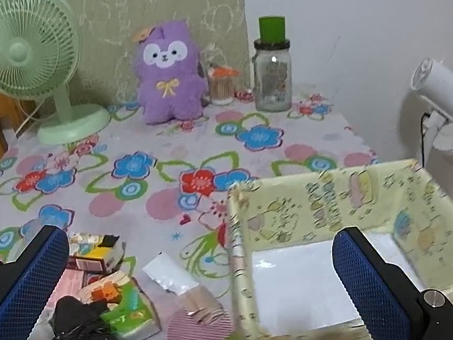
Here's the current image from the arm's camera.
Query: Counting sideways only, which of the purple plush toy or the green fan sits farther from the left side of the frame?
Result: the purple plush toy
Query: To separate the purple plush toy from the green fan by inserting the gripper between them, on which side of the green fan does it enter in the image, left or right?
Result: right
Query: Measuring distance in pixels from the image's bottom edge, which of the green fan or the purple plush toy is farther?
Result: the green fan
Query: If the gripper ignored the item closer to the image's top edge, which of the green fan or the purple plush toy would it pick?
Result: the purple plush toy
